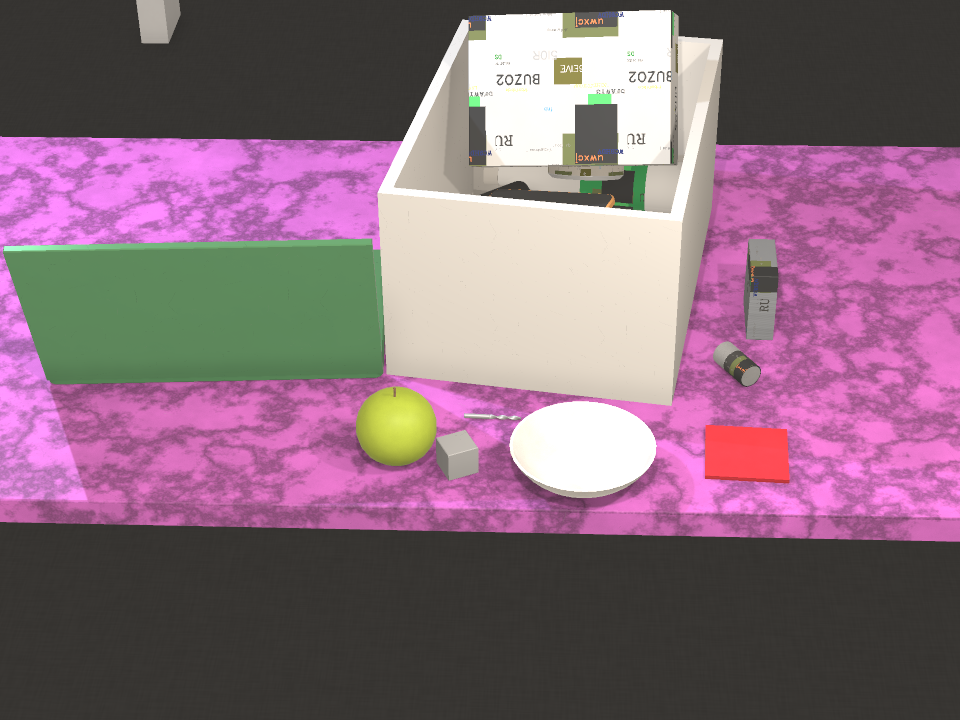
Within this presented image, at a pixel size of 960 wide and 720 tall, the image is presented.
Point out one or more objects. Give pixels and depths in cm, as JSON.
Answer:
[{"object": "battery", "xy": [737, 364], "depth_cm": 193.7}, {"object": "cube", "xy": [457, 455], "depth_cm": 181.0}]

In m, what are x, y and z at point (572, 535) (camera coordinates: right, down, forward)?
(0.147, 0.279, 2.984)

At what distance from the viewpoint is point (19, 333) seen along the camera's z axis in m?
2.041

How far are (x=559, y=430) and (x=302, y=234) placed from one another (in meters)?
0.493

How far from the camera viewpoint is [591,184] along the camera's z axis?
215.1cm

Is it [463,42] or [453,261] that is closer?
[453,261]

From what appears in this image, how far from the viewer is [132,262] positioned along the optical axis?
179.6 cm

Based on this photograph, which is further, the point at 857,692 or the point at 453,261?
the point at 857,692

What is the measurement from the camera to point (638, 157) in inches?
78.45

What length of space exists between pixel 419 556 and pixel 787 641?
23.05 inches

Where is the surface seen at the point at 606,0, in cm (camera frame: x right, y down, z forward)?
(31.1, -88.5, 461.7)

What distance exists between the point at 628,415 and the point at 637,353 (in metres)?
0.073

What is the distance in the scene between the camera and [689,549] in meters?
2.953

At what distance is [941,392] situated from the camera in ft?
6.338

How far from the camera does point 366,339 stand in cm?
190.8

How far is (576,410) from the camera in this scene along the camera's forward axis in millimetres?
1869

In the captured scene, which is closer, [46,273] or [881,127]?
[46,273]

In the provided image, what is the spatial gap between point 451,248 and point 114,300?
336mm
